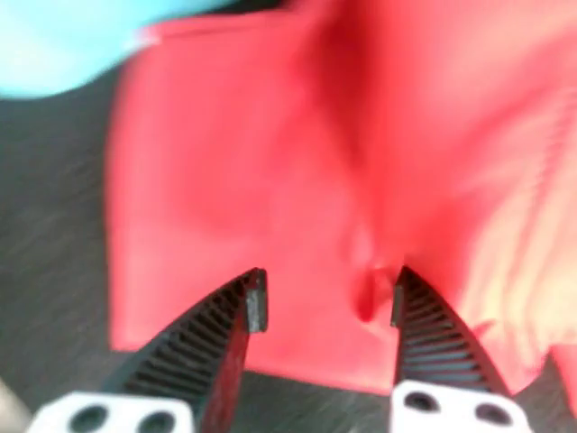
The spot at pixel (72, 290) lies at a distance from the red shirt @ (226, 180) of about 0.10 m.
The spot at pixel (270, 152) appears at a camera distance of 0.16 m.
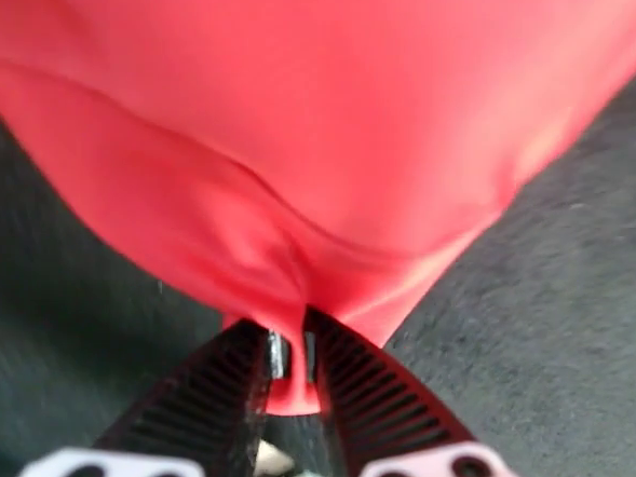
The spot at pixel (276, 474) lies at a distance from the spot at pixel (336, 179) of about 0.15 m.
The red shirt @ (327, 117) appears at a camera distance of 0.12 m.
